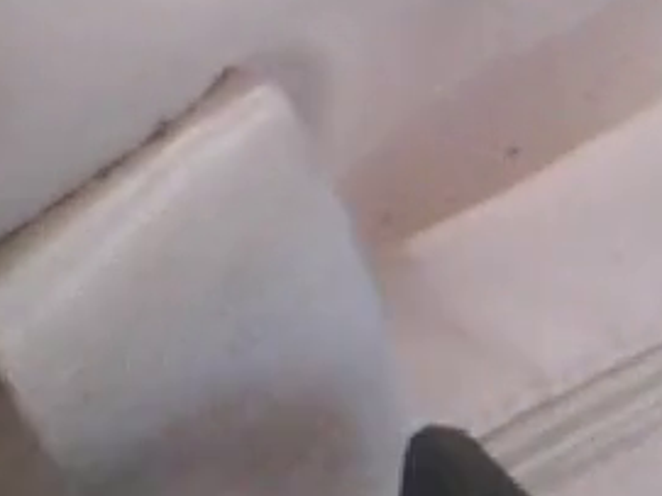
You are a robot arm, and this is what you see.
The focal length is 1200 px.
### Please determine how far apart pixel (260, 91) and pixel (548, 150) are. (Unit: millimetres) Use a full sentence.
The estimated distance from pixel (548, 150) to pixel (260, 91) is 42mm.

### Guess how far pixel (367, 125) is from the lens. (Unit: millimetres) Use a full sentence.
In camera coordinates, pixel (367, 125) has a depth of 144mm.

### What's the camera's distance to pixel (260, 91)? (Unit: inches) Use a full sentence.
From the viewpoint of this photo, pixel (260, 91) is 5.1in away.

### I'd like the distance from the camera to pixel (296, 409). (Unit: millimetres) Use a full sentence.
The estimated depth of pixel (296, 409) from the camera is 131mm.

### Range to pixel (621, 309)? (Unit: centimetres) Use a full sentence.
The camera sees pixel (621, 309) at a depth of 15.2cm.

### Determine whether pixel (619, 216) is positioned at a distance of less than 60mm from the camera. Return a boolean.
false

